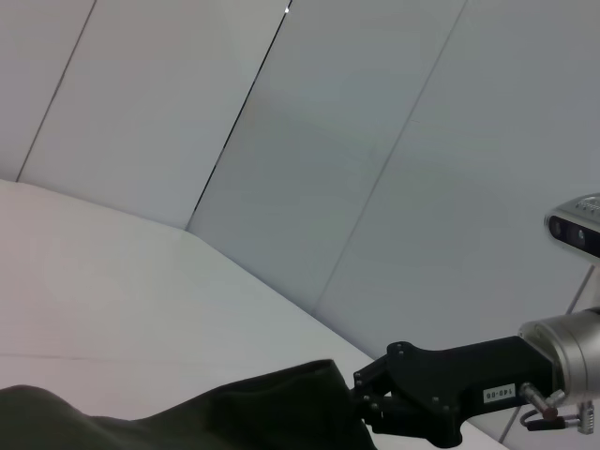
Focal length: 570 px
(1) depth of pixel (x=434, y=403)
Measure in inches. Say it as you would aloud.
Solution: fourteen inches
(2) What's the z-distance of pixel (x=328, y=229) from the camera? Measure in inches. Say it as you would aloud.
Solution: forty-two inches
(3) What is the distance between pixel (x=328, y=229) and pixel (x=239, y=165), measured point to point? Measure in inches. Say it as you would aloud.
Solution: eleven inches
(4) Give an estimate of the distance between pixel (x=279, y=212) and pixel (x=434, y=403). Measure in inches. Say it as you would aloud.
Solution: thirty-one inches
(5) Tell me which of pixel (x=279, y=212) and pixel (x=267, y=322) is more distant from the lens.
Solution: pixel (x=279, y=212)
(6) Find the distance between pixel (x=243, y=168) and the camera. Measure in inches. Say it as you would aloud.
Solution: forty-seven inches
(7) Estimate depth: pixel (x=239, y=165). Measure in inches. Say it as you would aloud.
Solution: forty-eight inches
